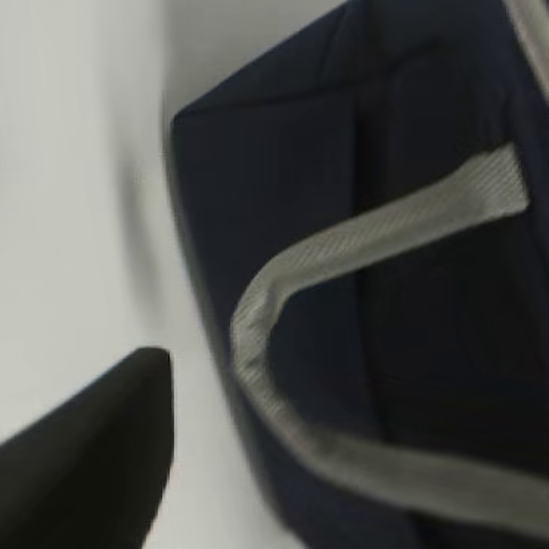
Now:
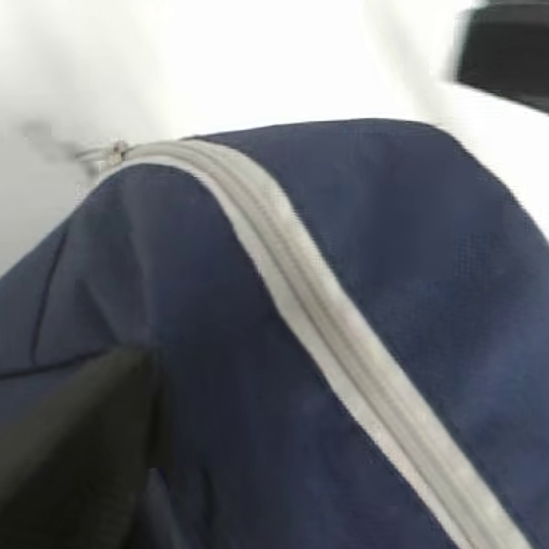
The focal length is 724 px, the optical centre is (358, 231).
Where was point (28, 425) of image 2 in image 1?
on the gripper
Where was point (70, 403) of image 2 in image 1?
on the gripper
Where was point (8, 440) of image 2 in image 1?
on the gripper
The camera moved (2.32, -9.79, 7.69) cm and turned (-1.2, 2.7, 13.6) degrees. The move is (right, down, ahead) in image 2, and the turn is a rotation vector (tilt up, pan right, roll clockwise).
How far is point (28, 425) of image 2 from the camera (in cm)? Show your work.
Same point in image 1: it moves with the camera, so can't triangulate
Estimated depth ≈ 8.9 cm
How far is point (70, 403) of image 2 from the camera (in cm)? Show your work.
Same point in image 1: it moves with the camera, so can't triangulate
Estimated depth ≈ 9.4 cm
